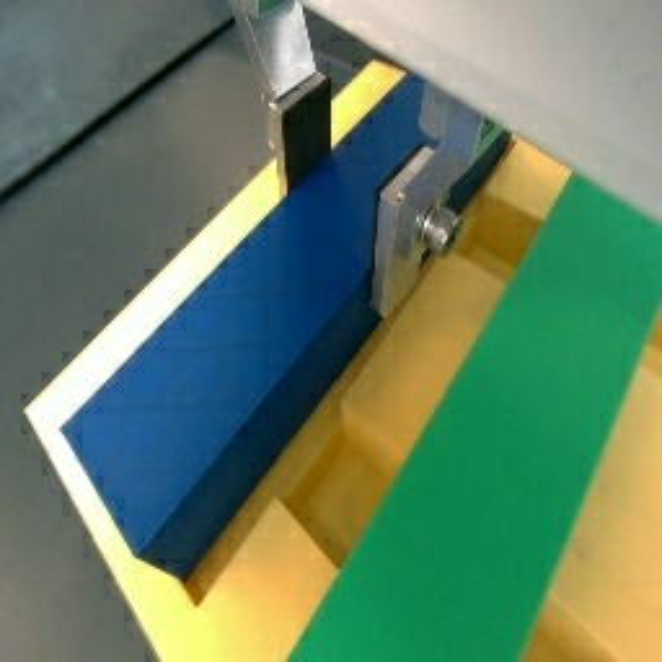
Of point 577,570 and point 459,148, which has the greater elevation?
Point 459,148.
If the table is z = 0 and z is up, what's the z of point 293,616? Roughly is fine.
53 mm.
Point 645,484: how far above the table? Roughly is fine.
54 mm.
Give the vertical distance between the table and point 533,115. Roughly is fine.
139 mm.
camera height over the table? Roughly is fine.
179 mm.
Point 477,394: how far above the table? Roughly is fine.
80 mm.
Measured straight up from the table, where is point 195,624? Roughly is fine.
53 mm.
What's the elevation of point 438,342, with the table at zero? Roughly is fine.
54 mm.
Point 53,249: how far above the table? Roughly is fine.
0 mm.
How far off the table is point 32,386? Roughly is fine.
0 mm.
